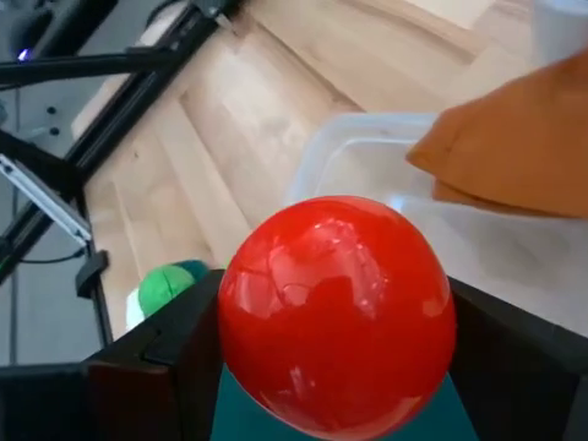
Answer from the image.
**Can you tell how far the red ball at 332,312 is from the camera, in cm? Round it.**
8

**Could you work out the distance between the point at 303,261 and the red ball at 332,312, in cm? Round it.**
1

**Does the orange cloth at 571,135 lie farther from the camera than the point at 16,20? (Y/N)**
N

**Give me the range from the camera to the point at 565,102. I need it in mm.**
169

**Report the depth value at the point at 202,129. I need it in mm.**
461

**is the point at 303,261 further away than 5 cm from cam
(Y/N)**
Y

